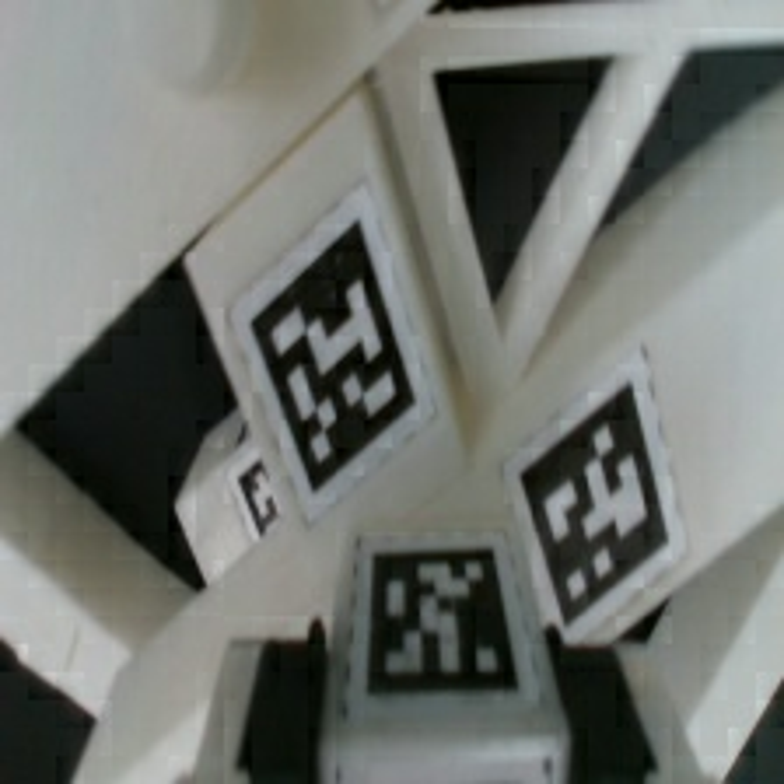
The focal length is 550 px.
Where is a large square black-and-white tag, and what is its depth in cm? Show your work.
Position in the image: (327, 341)
Edge pixels: (255, 385), (409, 325)
Size in the image = √((409 − 255)² + (385 − 325)²) = 165 px
Actual size ≈ 2.8 cm
Distance = focal length × actual size ÷ size in the image = 550 × 2.8 ÷ 165 = 9.3 cm
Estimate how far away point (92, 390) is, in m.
0.192
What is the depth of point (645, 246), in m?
0.109
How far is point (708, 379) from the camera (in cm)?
10.5
